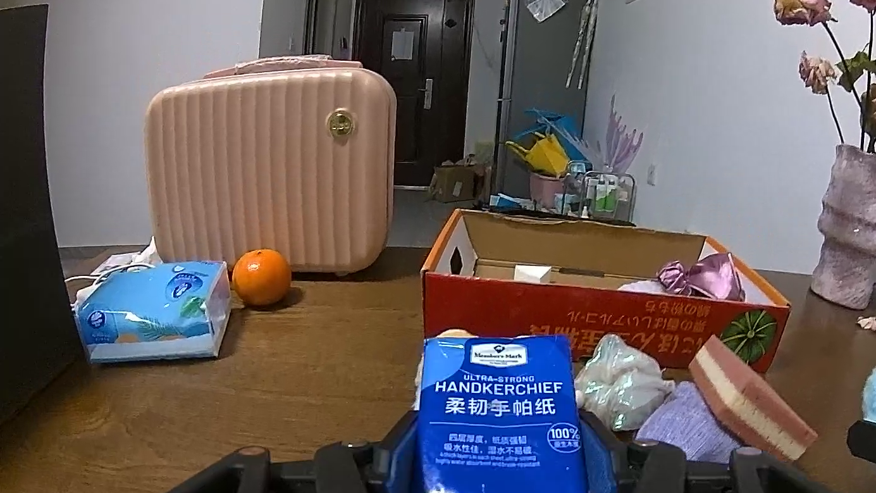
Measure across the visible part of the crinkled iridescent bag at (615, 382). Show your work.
True size ≈ 5.5 cm
Opposite edges: (587, 361), (654, 410)
Apparent size = √((654 - 587)² + (410 - 361)²) = 83 px
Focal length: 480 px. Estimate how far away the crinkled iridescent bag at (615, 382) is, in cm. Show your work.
Depth = focal length × true size / apparent size = 480 × 5.5 / 83 = 31.8 cm
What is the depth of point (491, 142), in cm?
462.0
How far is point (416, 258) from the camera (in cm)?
60.9
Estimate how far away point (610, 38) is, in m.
2.35
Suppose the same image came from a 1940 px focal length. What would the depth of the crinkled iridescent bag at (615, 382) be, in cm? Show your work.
Depth = focal length × true size / apparent size = 1940 × 5.5 / 83 = 128.6 cm
